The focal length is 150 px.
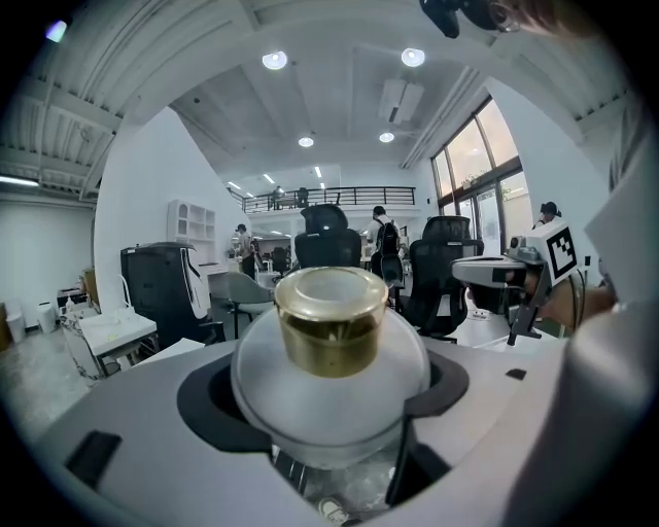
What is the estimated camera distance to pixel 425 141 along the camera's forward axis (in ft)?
12.948

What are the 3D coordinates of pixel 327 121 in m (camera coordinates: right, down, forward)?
(-0.046, -4.906, 4.367)

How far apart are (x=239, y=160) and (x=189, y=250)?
6525mm

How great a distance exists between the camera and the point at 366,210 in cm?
552.3

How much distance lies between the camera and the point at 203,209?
243.9cm

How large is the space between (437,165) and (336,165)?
13.165 feet

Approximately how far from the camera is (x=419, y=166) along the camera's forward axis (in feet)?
17.010

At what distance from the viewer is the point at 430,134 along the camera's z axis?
353.7cm

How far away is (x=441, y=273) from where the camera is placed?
89.0 cm

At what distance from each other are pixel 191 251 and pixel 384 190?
6.604 metres

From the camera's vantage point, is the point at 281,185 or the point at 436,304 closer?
the point at 436,304

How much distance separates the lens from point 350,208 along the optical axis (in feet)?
18.201

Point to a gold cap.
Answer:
(332,319)

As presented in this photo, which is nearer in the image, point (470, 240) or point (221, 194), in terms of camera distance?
point (470, 240)

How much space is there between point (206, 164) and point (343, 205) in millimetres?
4593

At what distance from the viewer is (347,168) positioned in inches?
234.40

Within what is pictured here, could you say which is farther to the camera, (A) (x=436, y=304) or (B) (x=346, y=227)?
(A) (x=436, y=304)

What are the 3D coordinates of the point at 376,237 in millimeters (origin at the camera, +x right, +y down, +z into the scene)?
(682, -353, 2184)
